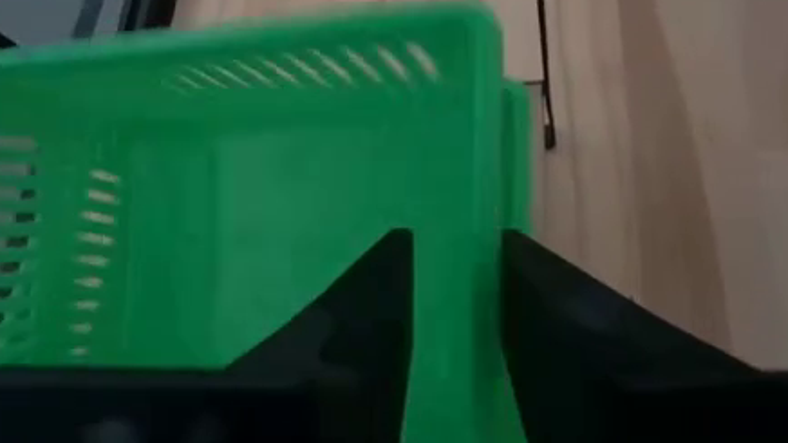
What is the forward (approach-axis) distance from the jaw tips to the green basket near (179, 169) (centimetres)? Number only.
6.4
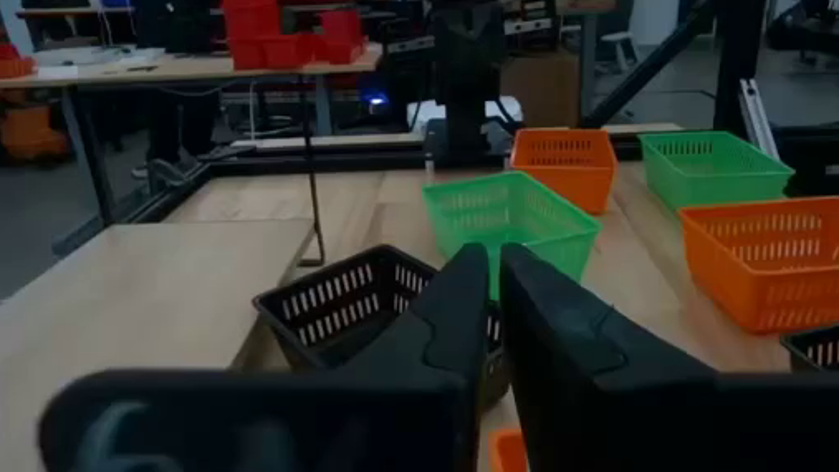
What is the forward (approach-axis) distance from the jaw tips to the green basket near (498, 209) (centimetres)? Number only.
41.6
